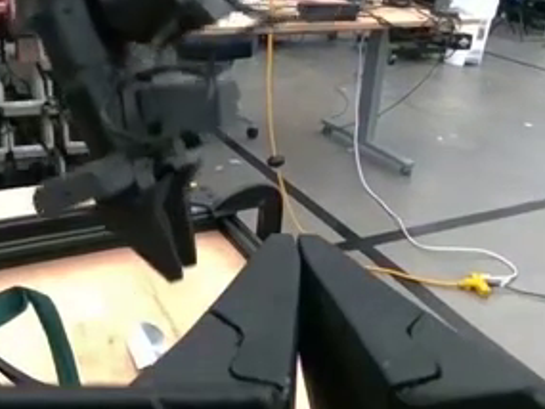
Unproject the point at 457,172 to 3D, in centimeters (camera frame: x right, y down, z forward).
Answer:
(95.7, -16.9, 327.6)

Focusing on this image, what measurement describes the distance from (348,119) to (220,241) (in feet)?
10.75

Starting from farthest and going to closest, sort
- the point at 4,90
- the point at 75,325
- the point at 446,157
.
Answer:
1. the point at 446,157
2. the point at 4,90
3. the point at 75,325

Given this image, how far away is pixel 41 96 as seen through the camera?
2.19 metres

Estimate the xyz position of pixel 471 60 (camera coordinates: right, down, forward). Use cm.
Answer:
(174.7, -128.1, 548.6)

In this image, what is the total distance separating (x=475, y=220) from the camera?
9.244 ft

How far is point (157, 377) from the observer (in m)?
0.06

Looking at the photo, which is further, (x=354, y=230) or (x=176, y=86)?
(x=354, y=230)

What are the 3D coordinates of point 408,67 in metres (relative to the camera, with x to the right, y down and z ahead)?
(1.122, -1.144, 5.154)

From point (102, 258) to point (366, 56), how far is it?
2.71 metres

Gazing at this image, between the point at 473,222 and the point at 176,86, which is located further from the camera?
the point at 473,222

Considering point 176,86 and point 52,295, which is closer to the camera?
point 176,86

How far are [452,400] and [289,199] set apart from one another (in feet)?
9.16

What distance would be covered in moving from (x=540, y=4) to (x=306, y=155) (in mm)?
4637

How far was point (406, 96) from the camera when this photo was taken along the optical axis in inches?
175.11

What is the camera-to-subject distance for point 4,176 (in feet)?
7.33

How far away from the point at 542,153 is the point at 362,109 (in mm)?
1152

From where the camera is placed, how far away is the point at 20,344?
53.6 centimetres

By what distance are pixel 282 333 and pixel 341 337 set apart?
10 millimetres

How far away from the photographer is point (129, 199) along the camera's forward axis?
1.319ft

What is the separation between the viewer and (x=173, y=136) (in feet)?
1.36

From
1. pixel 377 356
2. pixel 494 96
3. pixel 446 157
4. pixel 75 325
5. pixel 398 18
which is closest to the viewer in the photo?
pixel 377 356

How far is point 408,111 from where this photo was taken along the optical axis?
4135mm
